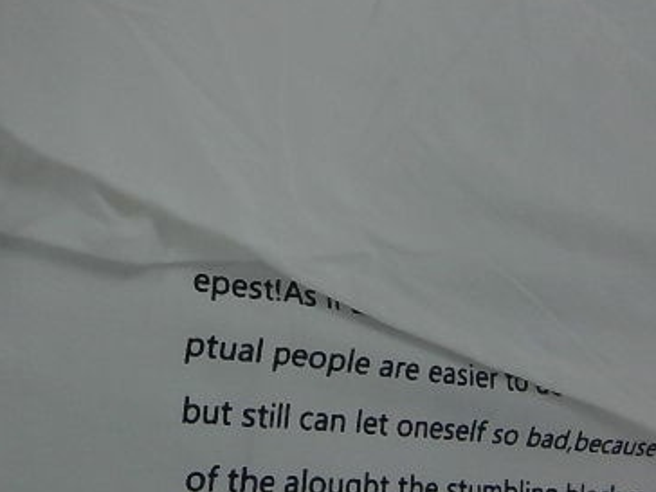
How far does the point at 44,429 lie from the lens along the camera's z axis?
0.876 feet

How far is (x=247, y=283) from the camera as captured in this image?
304mm

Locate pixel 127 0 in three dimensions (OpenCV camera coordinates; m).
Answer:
(-0.071, -0.086, 0.287)

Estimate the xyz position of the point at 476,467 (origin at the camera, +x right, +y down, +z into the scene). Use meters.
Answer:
(0.058, 0.088, 0.345)

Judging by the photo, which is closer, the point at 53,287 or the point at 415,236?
the point at 53,287

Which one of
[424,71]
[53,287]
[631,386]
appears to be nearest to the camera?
[53,287]

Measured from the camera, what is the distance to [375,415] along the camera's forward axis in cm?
32.5

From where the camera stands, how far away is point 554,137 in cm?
37.5

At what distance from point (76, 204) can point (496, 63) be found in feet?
0.628

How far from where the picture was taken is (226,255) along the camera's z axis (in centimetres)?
29.9

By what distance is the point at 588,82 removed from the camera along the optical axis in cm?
38.8

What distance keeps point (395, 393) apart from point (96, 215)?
13.3 centimetres

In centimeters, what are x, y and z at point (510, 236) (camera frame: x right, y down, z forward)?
(7.6, -0.4, 35.9)

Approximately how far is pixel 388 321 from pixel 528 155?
0.101 m

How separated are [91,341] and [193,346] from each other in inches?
1.43

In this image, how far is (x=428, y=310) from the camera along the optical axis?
0.336 meters

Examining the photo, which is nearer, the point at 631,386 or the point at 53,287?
the point at 53,287

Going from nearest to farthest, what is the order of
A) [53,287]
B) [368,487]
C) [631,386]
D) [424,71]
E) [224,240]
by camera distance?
[53,287]
[224,240]
[368,487]
[424,71]
[631,386]

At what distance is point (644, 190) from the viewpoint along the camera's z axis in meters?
0.397

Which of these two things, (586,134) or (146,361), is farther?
(586,134)

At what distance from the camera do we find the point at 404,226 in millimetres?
334

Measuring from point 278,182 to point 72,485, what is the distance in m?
0.126

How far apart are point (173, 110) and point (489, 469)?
0.621 feet
